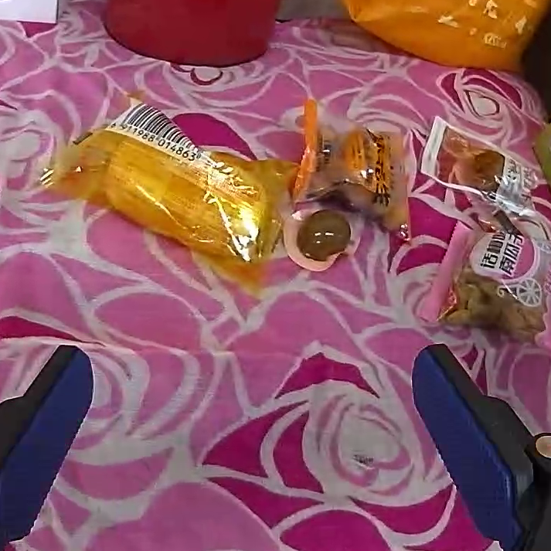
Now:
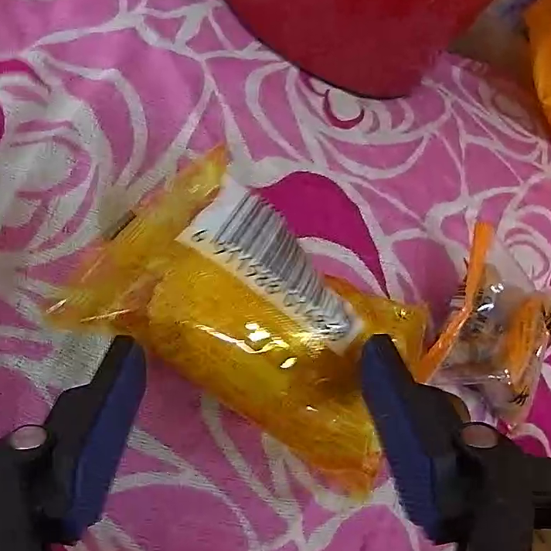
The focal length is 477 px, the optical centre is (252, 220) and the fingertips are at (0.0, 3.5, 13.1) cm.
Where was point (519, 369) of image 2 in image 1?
[362, 172]
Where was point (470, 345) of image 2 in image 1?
[325, 173]
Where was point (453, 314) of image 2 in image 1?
[304, 157]
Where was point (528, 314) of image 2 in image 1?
[356, 140]
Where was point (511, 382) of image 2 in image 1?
[359, 181]
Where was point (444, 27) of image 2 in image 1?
out of view
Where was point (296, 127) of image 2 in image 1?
[173, 91]
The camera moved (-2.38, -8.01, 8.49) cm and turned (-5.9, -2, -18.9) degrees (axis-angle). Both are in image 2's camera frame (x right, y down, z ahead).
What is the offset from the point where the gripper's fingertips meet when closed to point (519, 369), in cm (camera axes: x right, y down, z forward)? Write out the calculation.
In image 1: (362, 172)
Lens distortion: too large to triangulate
Depth by eye ≈ 14.5 cm
Right of the camera ≈ 9.5 cm
Down from the camera ≈ 5.3 cm
Offset = (right, down, depth) − fingertips = (9.5, 5.3, 14.5) − (0.0, 3.5, 13.1) = (9.5, 1.8, 1.4) cm
Between the fingers? no
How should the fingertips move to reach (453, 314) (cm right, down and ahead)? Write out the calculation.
In image 1: (304, 157)
Lens distortion: large, but it has little effect on this depth
Without the rotation = (304, 157) rotated by (5.9, 2, 18.9) degrees = (348, 130)
Disparity in y = 130 − 314 = -184 px
Pixels from centre = 130 − 220 = -90 px
Depth = (focal length × move down − pixels from centre × move ahead) / disparity = (477 × (-8.01) − (-90) × 8.49) / (-184) = (-3820.77 − (-764.1)) / (-184) = -3056.67 / (-184) = 16.6 cm
Right of the camera ≈ 7.5 cm
Down from the camera ≈ 3.5 cm
Offset = (right, down, depth) − fingertips = (7.5, 3.5, 16.6) − (0.0, 3.5, 13.1) = (7.5, 0.0, 3.5) cm
Between the fingers? no
